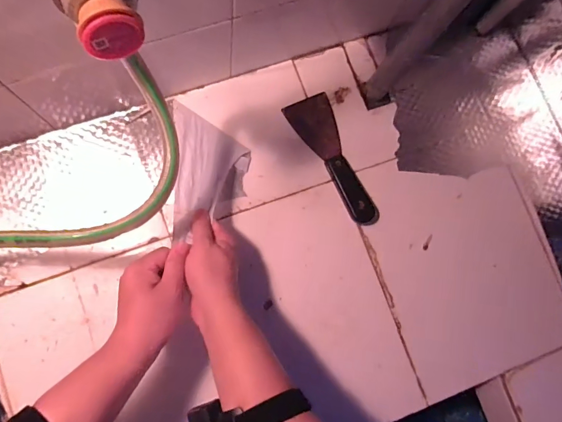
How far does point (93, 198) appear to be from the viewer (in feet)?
1.539

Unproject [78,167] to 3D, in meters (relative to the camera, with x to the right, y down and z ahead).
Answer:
(-0.277, -0.059, 0.473)

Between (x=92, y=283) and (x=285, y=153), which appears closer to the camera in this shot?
(x=92, y=283)

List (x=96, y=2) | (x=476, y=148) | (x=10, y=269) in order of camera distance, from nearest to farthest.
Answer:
(x=96, y=2)
(x=10, y=269)
(x=476, y=148)

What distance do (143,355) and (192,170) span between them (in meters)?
0.229

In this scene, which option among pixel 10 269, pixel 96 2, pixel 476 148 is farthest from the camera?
pixel 476 148

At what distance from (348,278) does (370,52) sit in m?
0.334

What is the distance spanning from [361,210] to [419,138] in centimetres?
14.6

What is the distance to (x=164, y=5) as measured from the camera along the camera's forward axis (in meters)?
0.389

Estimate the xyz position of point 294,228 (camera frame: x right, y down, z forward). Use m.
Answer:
(0.017, 0.025, 0.503)

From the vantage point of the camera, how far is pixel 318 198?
0.511m

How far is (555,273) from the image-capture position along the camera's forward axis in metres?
0.556

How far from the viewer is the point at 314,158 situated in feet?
1.715

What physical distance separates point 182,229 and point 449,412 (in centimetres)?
77.7

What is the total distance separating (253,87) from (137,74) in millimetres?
236

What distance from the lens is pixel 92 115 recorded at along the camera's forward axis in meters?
0.482

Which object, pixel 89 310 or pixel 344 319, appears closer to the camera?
pixel 89 310

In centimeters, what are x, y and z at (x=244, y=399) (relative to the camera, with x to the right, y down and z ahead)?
(-3.3, 16.5, 31.1)

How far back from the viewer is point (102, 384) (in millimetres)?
300

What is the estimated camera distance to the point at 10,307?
42.8 cm

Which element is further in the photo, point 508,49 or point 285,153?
point 508,49

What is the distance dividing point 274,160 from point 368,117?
0.508 feet

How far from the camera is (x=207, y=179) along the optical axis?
0.459 meters
